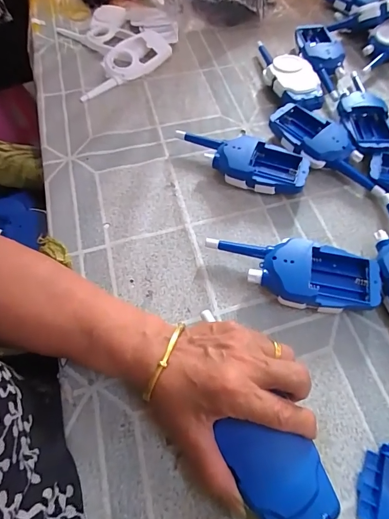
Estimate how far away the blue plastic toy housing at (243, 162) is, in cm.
41.7
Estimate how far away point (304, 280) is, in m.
0.314
